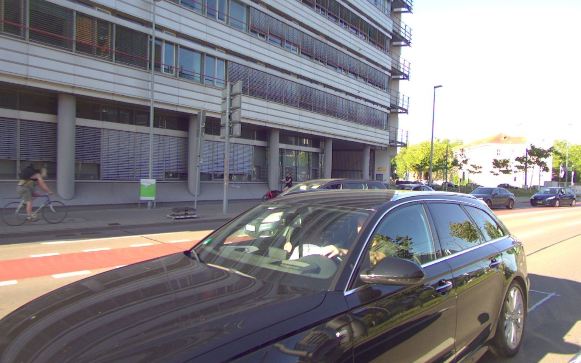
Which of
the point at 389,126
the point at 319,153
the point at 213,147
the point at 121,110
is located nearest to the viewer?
the point at 121,110

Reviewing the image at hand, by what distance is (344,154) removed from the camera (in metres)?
39.2

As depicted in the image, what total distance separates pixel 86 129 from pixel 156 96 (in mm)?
3158

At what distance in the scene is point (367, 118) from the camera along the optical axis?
31.0 m

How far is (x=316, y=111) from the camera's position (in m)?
25.3

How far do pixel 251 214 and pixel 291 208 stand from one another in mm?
537

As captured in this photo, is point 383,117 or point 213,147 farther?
point 383,117

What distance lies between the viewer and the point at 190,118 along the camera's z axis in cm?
1859

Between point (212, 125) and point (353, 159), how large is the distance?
21.5 m

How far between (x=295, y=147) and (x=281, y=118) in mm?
3276

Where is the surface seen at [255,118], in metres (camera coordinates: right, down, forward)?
(-1.98, -3.38, 21.09)

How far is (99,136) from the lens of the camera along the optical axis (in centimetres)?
1564

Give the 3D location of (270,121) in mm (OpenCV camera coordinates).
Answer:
(-1192, -3374, 22077)

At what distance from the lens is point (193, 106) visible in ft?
58.2

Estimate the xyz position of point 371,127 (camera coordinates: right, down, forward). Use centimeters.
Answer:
(674, -429, 3152)

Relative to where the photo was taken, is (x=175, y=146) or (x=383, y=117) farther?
(x=383, y=117)

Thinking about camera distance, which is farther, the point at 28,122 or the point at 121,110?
the point at 121,110

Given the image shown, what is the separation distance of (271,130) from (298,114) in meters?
2.16

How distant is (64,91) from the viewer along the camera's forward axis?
1377cm

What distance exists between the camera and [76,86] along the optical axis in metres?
13.9

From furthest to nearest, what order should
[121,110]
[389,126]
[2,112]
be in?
[389,126]
[121,110]
[2,112]

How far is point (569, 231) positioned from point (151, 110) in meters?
15.8

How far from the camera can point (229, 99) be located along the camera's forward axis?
15.5 meters
